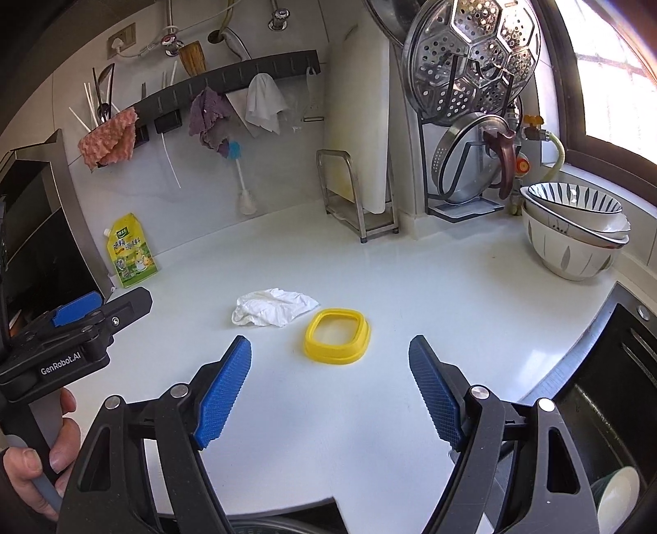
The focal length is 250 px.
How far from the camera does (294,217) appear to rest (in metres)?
0.625

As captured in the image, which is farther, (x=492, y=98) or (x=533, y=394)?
(x=492, y=98)

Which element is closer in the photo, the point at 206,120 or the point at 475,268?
the point at 475,268

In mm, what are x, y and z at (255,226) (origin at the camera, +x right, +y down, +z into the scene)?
(-185, -136, 605)

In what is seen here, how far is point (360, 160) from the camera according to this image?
378 mm

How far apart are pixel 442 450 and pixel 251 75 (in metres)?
0.670

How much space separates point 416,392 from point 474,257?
26.3 centimetres

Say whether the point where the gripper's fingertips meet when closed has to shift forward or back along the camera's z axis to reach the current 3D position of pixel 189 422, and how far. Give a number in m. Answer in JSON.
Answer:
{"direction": "back", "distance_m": 0.068}

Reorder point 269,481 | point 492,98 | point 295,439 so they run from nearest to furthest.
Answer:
point 269,481 → point 295,439 → point 492,98

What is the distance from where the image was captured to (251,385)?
0.244 metres

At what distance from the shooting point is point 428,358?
0.093 m

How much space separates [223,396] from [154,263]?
63.2 cm

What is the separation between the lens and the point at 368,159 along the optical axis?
36.1 cm

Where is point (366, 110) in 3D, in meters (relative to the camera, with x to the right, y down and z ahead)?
(0.057, -0.266, 0.330)

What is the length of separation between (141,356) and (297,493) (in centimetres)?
31.3

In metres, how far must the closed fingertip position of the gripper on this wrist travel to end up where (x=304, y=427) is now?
0.119

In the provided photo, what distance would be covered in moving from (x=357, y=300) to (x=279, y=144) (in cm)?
42.2

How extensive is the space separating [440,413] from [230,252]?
1.832 ft

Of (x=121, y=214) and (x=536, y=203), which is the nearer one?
(x=536, y=203)

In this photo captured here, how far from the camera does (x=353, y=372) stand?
0.241 meters

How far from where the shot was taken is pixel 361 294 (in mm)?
343

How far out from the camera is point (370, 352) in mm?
259

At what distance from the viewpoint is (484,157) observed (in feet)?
1.276

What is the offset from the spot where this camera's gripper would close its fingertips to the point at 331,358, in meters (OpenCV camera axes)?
(0.001, 0.044, 0.124)

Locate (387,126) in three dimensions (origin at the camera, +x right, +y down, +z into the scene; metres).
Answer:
(0.085, -0.227, 0.317)

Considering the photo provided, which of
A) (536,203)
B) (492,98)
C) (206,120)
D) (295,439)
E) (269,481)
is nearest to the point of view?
(269,481)

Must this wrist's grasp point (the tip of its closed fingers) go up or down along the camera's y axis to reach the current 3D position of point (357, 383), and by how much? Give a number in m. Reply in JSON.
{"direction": "down", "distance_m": 0.063}
